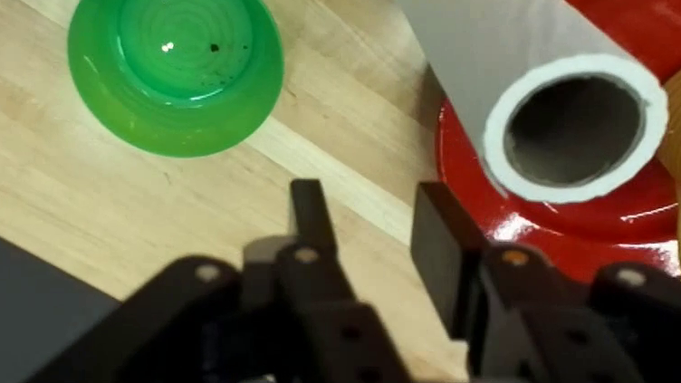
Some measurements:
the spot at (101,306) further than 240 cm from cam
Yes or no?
No
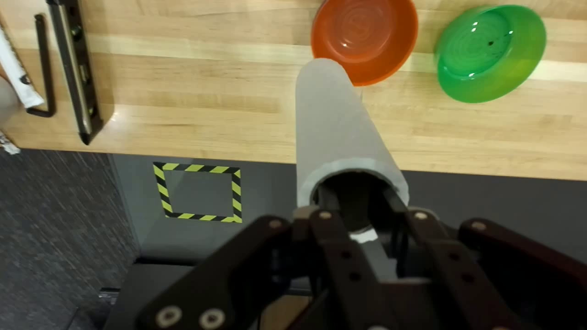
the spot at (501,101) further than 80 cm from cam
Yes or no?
No
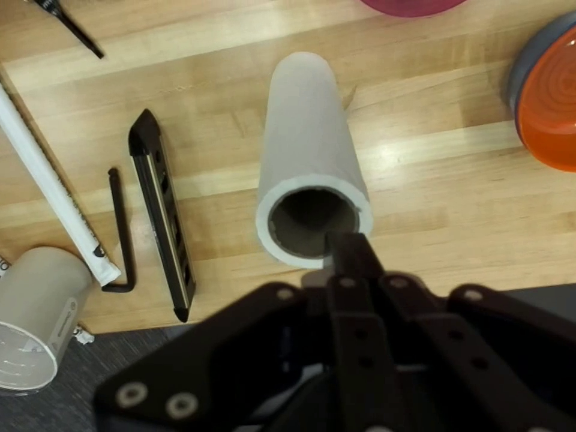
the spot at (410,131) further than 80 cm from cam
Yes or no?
No
